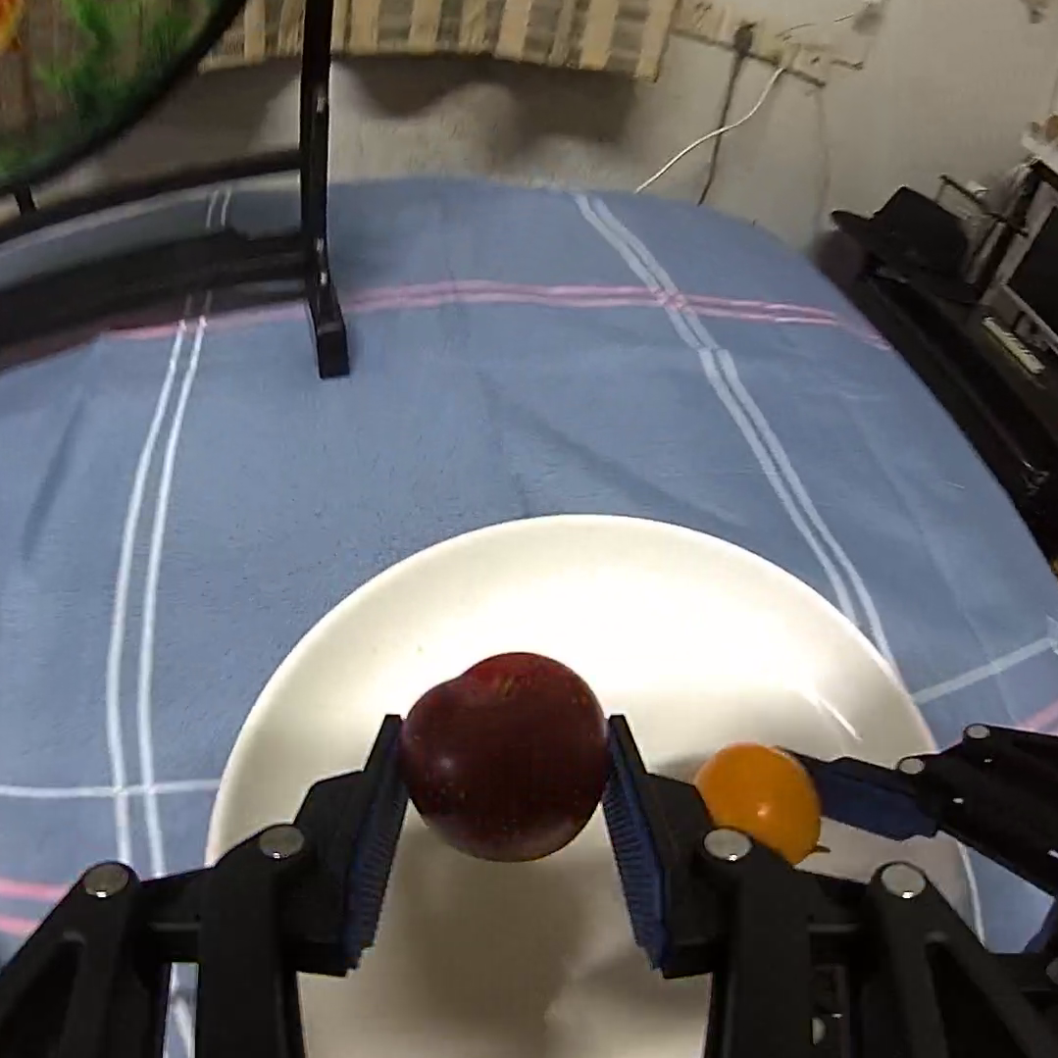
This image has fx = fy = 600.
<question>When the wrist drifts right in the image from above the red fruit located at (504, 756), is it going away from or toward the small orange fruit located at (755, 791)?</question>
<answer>toward</answer>
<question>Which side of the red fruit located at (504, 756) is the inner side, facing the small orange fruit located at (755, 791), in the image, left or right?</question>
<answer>right</answer>
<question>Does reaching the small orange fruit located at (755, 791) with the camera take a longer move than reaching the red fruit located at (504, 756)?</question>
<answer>yes</answer>
